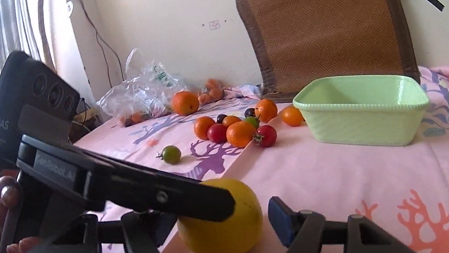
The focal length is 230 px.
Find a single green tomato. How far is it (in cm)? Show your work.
Pixel: (171, 154)
Edge pixels: (162, 149), (180, 160)
Apparent size = sqrt((180 - 162)**2 + (160 - 149)**2) = 21 px
Physical size ~ 2.9 cm
Distance = focal length * physical size / apparent size = 230 * 2.9 / 21 = 31.8 cm
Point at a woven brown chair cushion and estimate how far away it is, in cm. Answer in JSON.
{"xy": [324, 18], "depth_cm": 42.4}
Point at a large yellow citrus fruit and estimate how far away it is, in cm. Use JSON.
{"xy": [224, 227], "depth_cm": 12.0}
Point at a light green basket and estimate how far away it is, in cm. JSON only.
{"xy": [365, 111], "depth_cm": 20.7}
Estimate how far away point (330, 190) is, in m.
0.193
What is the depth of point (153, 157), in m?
0.377
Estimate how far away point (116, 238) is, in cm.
8.2
